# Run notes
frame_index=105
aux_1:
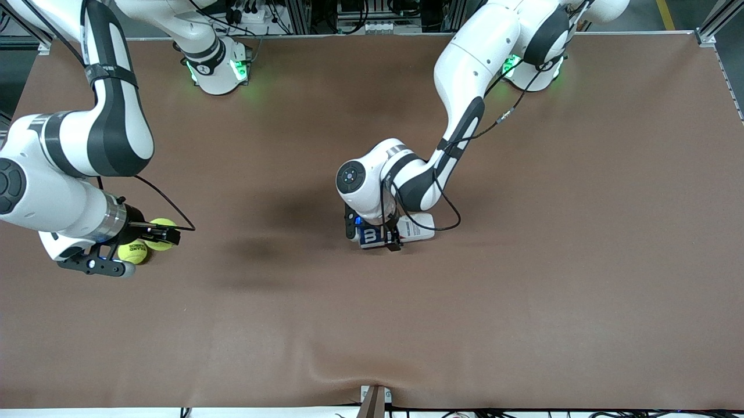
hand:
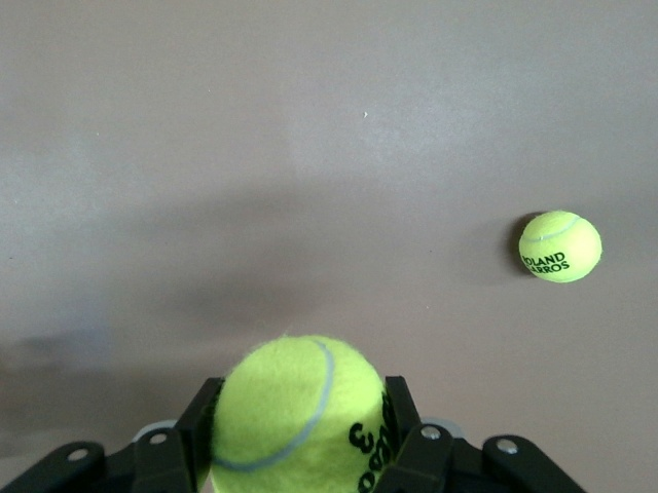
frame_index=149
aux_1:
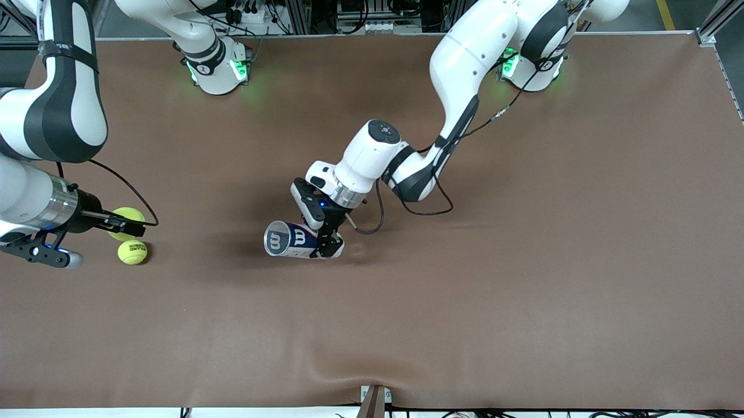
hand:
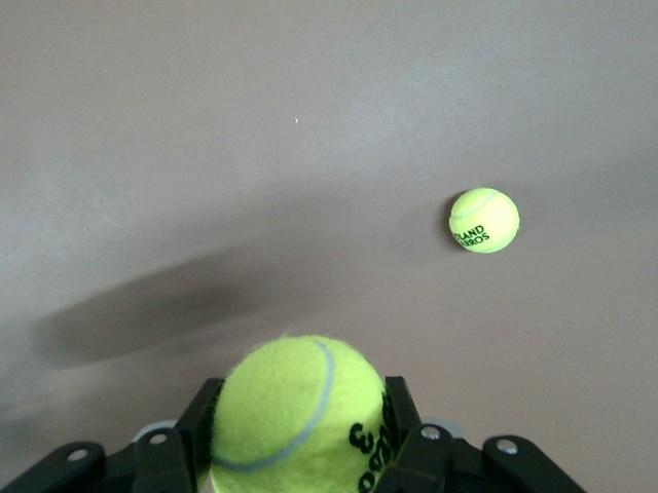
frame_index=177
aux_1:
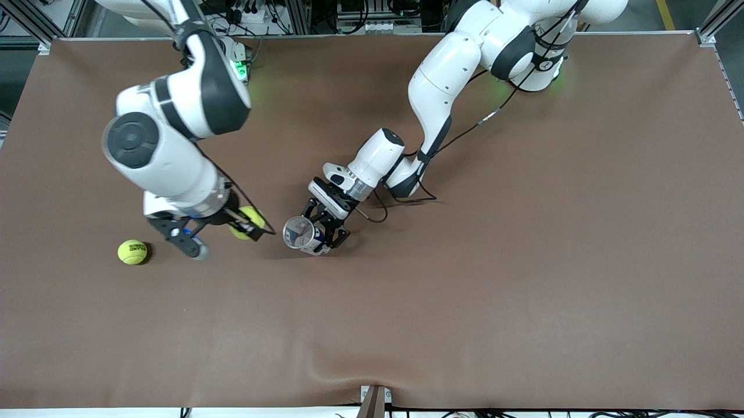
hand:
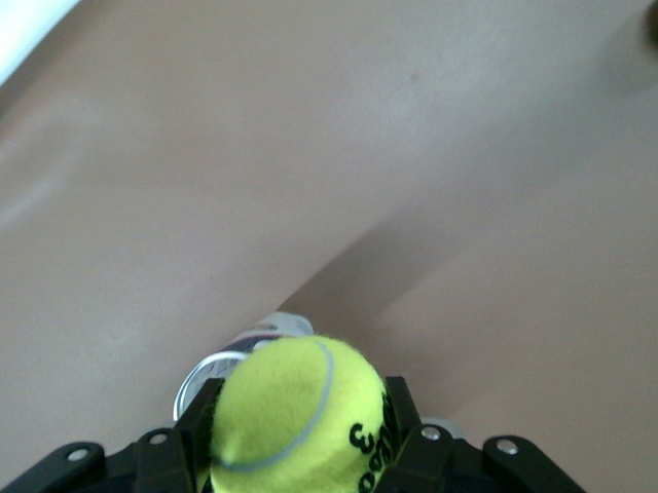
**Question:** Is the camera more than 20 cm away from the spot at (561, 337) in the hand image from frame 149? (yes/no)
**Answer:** Yes

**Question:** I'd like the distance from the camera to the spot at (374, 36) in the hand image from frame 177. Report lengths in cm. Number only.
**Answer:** 40.5

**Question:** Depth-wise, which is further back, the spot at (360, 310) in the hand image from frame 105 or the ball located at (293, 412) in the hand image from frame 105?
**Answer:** spot at (360, 310) in the hand image from frame 105

